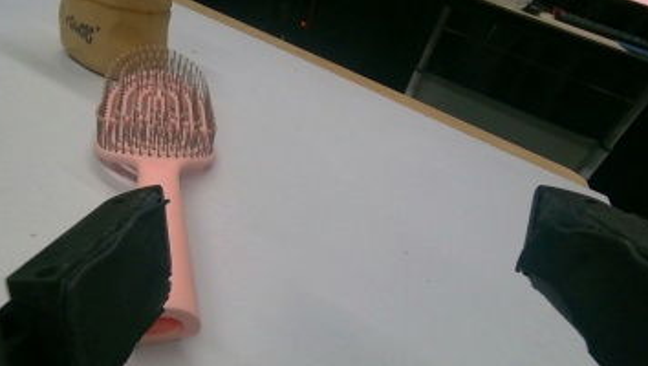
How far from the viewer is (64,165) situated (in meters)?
0.219

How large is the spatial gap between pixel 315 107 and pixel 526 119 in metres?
1.530

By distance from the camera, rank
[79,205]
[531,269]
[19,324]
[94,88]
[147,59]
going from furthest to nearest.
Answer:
1. [147,59]
2. [94,88]
3. [79,205]
4. [531,269]
5. [19,324]

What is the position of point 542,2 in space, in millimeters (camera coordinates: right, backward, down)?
(779, -1420, -644)

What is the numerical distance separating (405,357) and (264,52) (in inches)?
15.26

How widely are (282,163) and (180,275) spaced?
0.146m

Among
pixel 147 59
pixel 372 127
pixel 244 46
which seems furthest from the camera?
pixel 244 46

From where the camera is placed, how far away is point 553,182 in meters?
0.403

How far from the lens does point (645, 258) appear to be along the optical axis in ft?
0.205

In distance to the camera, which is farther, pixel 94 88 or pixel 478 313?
pixel 94 88

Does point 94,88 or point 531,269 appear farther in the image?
point 94,88

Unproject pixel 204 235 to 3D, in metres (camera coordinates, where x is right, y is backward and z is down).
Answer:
(-0.063, -0.209, 0.027)

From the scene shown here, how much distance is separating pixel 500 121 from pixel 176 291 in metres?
1.765

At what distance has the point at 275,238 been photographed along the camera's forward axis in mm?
222

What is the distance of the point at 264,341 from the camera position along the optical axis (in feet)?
0.559

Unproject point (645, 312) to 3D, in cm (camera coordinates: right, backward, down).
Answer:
(4.9, -6.2, 2.0)

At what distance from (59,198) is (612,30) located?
1.665m

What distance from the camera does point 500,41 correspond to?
62.67 inches

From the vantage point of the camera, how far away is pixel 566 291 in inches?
3.02

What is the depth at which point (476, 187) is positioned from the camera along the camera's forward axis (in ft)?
1.123

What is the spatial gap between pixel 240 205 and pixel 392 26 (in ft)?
5.323

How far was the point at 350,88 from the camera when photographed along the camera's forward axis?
453 millimetres

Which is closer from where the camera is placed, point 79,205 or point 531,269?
point 531,269
